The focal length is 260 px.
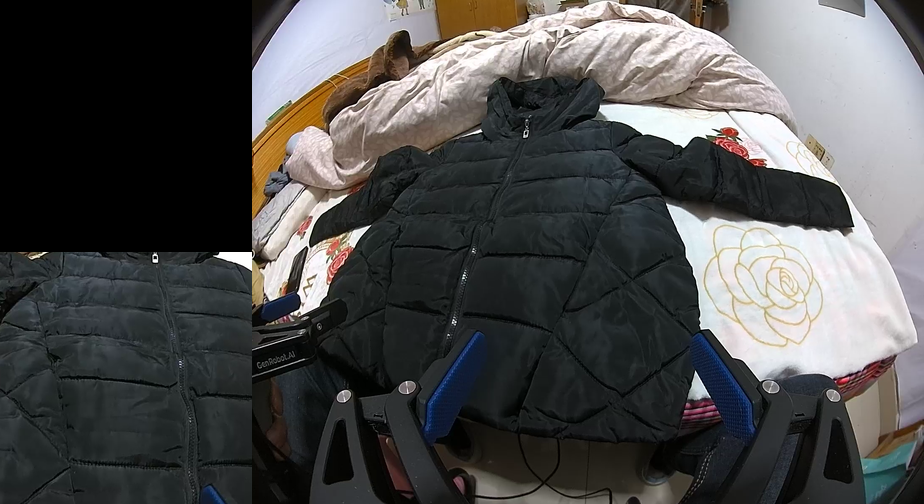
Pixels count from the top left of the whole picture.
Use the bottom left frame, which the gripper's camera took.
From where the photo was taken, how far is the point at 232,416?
0.859 feet

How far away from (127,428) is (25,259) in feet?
1.10

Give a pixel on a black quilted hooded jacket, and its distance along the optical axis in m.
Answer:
(137, 393), 0.261 m

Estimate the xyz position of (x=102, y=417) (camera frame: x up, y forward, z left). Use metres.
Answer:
(-0.037, 0.243, 0.022)

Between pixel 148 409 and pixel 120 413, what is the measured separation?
27 mm

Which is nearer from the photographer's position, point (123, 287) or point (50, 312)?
point (50, 312)

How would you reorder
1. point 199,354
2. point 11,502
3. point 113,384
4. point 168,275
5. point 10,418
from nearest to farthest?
point 11,502 → point 10,418 → point 113,384 → point 199,354 → point 168,275

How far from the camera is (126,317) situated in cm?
34.6

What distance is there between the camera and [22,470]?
189 mm

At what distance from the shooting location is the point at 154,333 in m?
0.33

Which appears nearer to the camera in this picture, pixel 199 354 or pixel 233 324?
pixel 199 354

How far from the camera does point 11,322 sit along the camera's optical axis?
32.5 cm

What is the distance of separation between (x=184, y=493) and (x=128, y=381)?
4.82 inches

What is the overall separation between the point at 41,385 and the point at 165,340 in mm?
166

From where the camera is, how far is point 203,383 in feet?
0.93

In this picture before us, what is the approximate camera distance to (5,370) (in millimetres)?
250

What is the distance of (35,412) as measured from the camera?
0.749ft

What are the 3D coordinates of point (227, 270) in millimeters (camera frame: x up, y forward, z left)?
(209, 454, -198)
